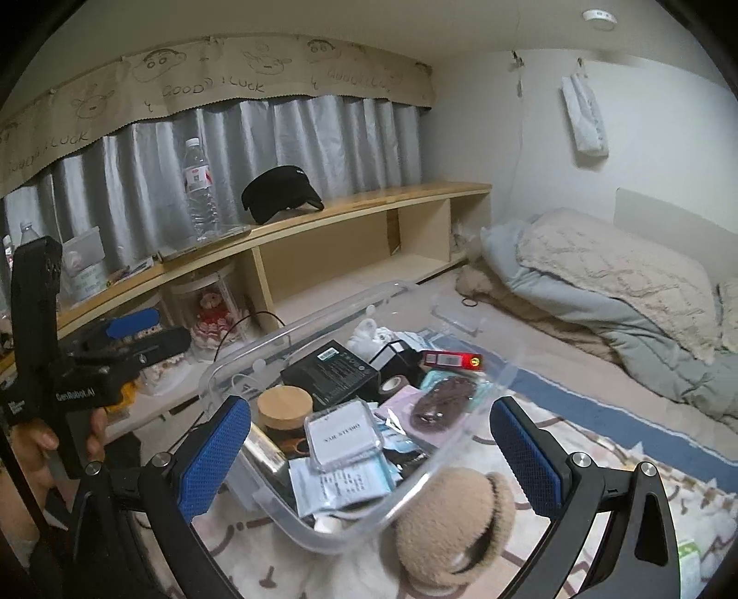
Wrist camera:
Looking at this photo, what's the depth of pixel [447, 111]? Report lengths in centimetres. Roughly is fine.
about 104 centimetres

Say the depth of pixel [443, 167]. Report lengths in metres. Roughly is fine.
about 1.21 metres

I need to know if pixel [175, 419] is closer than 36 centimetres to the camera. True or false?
false

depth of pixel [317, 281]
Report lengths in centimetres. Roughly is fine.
about 97 centimetres

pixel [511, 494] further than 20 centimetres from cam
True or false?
true

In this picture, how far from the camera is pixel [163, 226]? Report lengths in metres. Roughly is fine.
about 0.60 metres

